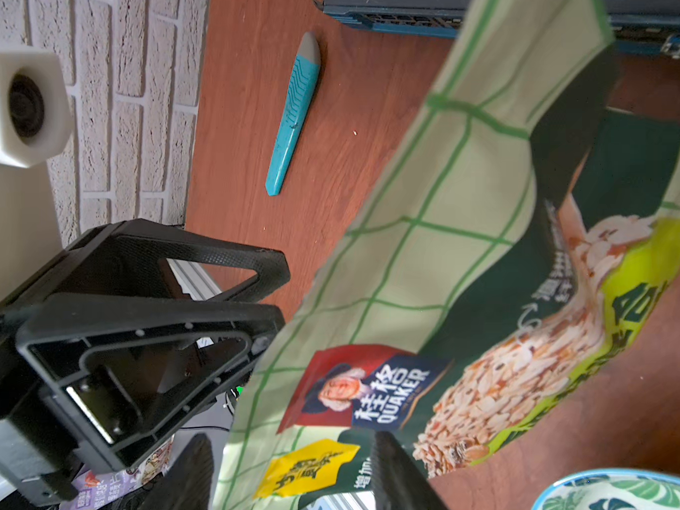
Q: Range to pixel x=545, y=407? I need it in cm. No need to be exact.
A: 17cm
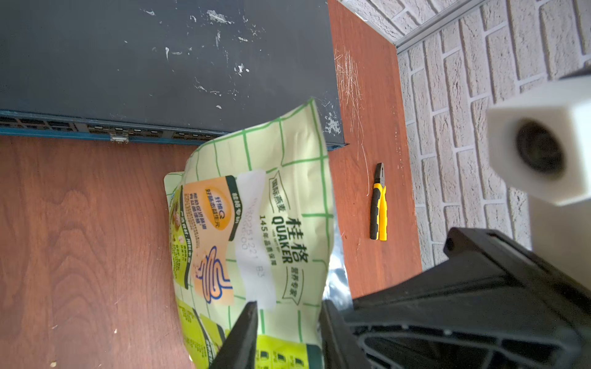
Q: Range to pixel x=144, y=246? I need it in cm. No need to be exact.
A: 22cm
